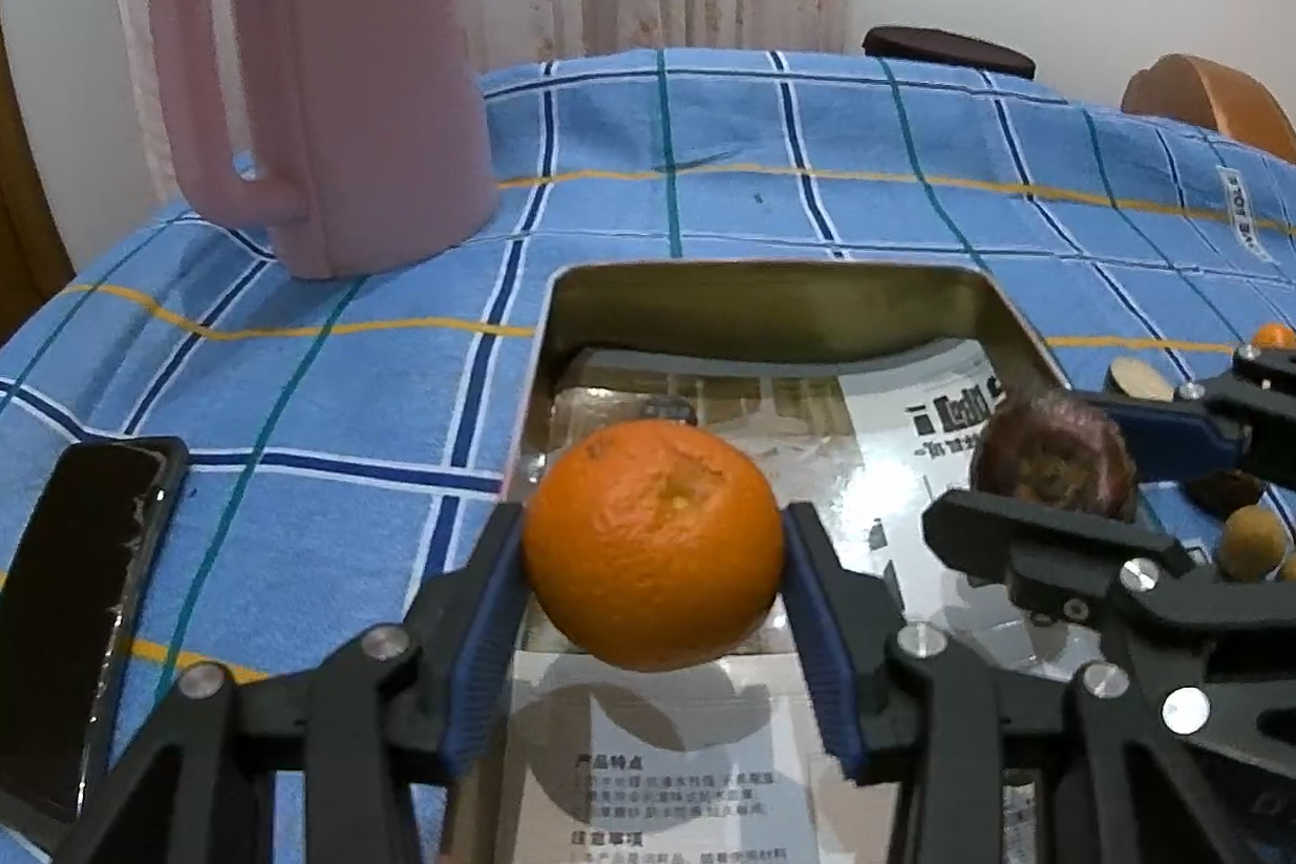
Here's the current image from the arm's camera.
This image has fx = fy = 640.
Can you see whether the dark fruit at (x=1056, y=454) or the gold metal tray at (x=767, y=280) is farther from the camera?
The gold metal tray
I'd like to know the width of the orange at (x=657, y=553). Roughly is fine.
45 millimeters
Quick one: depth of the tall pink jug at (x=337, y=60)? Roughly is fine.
243 millimeters
